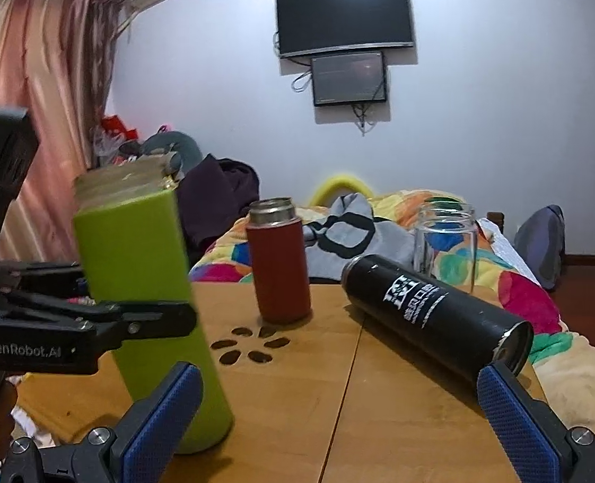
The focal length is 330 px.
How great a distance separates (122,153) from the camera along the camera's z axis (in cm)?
197.9

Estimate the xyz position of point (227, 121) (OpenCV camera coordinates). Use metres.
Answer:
(-0.454, -0.760, 1.945)

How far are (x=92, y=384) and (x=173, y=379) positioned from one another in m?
0.255

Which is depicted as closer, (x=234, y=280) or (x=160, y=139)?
(x=234, y=280)

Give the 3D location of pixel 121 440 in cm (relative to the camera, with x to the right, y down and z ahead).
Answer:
(-4.8, 4.9, 6.5)

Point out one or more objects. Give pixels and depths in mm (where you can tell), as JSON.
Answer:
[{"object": "red flask", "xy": [279, 262], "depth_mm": 330}, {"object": "clear jar", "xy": [446, 246]}, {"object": "black flask", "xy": [438, 315], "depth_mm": 226}]

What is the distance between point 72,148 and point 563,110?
3053 millimetres

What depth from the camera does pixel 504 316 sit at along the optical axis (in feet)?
0.623

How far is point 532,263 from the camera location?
1421 mm

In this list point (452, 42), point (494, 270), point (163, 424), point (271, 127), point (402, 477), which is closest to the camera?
point (163, 424)

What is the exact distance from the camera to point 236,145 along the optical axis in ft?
6.509

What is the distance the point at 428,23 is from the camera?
4.678ft

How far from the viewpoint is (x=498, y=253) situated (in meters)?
0.860

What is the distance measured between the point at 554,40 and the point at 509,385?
2.194 meters

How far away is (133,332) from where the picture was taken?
0.133 metres

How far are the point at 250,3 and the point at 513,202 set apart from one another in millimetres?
2017

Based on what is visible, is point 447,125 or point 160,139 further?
point 160,139

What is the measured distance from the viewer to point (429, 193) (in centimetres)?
102.1
